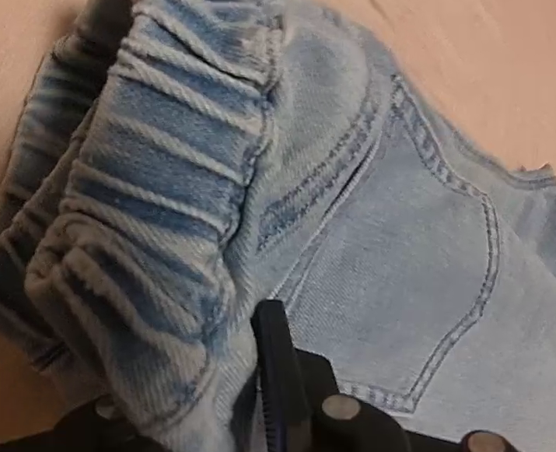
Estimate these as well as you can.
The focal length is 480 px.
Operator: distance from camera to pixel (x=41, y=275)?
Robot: Around 82 mm.
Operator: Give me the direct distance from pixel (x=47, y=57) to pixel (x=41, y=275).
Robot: Around 71 mm.
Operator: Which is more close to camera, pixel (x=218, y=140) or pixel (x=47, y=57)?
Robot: Pixel (x=218, y=140).
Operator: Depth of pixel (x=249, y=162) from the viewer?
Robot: Around 97 mm.
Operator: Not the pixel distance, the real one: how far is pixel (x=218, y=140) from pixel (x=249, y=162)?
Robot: Around 9 mm.
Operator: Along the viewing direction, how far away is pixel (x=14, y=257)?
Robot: Around 99 mm.
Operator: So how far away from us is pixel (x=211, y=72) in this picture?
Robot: Around 91 mm.
